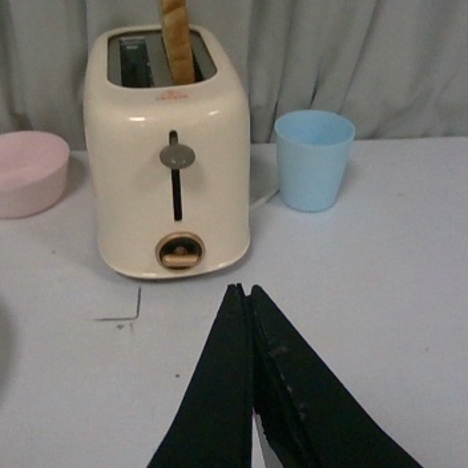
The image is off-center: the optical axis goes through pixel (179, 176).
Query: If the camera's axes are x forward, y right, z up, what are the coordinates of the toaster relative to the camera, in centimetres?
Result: 37.1, -0.7, 2.1
